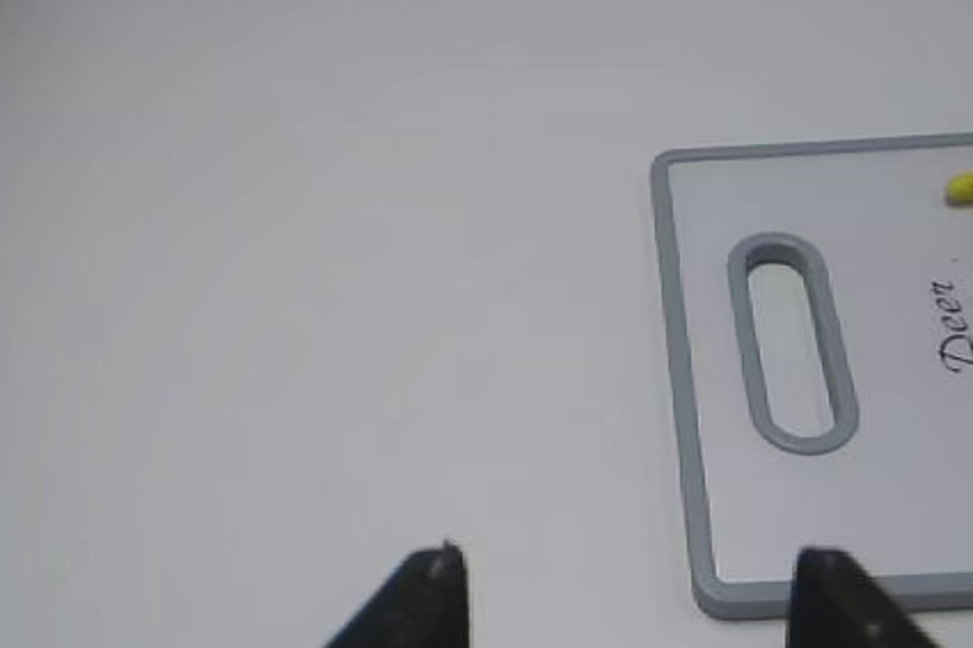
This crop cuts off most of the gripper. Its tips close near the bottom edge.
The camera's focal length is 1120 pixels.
how far sideways is the slot handle located at column 795, row 342 from the tool tip
In meters, please.
right by 0.071
how far sideways is the board located at column 683, row 392 from the tool tip
In meters, please.
right by 0.026
What's the depth of the board located at column 683, row 392 in this frame, in meters?
0.432
Looking down the gripper's axis, how far ahead of the tips is the slot handle located at column 795, row 342, in meters?
0.316
